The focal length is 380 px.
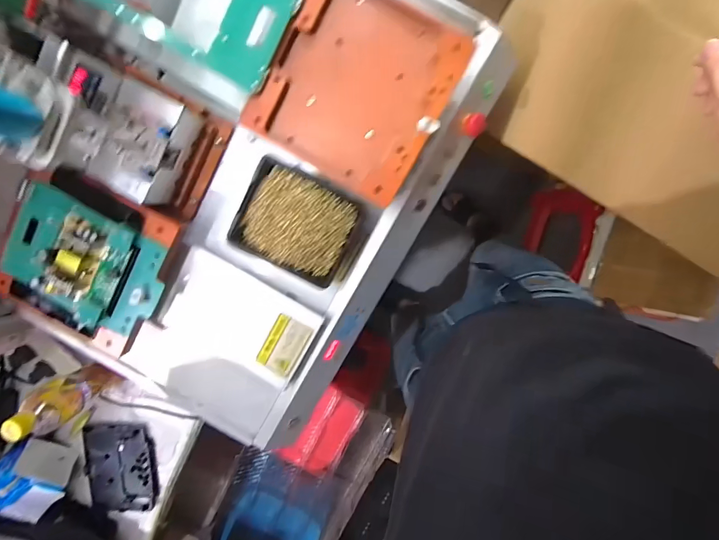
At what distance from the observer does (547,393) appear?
1.070ft

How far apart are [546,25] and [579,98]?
0.365 ft

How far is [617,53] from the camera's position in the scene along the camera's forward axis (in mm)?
504

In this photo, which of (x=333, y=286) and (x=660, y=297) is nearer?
(x=333, y=286)

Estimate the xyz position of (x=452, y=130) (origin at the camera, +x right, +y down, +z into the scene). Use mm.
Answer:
(122, -183, 492)

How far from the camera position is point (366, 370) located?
121.1 centimetres

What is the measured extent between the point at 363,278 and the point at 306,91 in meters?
0.24

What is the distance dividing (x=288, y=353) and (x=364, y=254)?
0.549 ft

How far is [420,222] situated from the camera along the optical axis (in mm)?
526

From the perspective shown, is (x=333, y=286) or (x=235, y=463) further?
(x=235, y=463)

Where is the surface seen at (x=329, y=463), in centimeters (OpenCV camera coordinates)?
(-8.4, 53.7, 104.0)

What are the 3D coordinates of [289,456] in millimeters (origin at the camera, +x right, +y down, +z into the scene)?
(-194, 517, 1042)

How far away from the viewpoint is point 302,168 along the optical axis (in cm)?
43.8

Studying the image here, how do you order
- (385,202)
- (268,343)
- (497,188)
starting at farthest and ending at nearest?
(497,188) > (268,343) > (385,202)

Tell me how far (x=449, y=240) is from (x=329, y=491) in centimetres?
101.5

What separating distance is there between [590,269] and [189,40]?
3.155 feet

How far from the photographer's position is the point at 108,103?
0.41 m

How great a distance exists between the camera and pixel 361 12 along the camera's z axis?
1.364 feet

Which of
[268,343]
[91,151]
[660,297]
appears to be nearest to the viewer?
[91,151]

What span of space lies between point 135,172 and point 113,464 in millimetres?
627

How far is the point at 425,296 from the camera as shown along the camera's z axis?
145.4 cm

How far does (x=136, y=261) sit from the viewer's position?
462mm

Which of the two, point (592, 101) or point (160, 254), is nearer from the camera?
point (160, 254)
